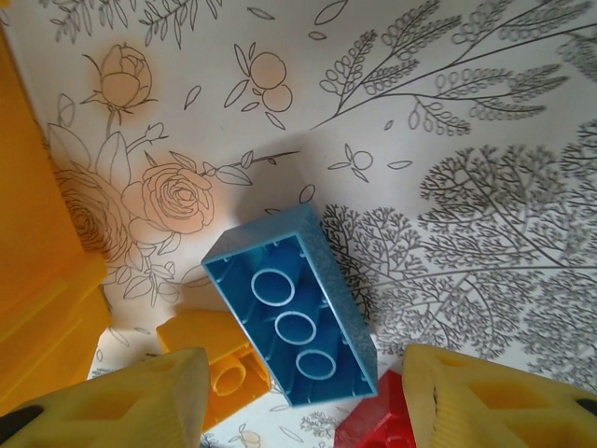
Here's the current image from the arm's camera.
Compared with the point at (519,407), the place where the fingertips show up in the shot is higher.
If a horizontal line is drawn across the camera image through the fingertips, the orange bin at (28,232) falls above it.
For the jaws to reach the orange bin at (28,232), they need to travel 8.7 centimeters to the left, 2.1 centimeters up and 3.3 centimeters forward.
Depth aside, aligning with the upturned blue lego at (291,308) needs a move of 0.4 centimeters to the left and 0.3 centimeters up.
